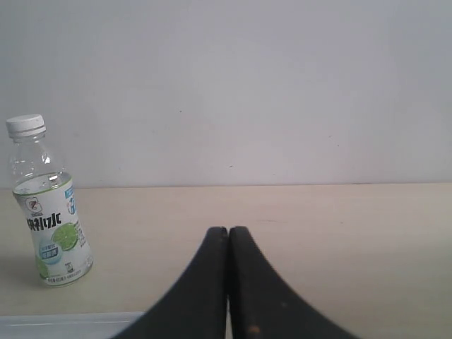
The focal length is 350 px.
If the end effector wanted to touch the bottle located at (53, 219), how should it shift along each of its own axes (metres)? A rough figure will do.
0.20 to the left, 0.14 down, 0.27 forward
